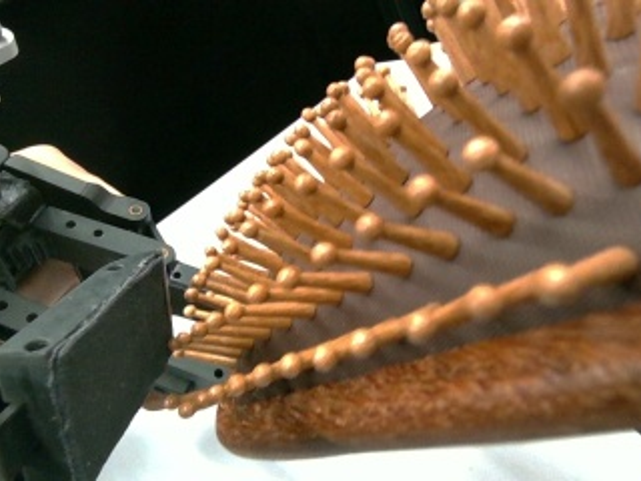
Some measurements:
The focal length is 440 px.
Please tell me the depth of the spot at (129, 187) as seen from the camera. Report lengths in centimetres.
approx. 126.0 centimetres
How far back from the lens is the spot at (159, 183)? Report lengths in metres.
approx. 1.299 metres
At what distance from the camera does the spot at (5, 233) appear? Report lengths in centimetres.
approx. 14.4 centimetres
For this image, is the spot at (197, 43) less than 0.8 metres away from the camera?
no
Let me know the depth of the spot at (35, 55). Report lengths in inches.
approx. 40.9 inches
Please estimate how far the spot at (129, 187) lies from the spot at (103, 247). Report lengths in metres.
approx. 1.218 metres
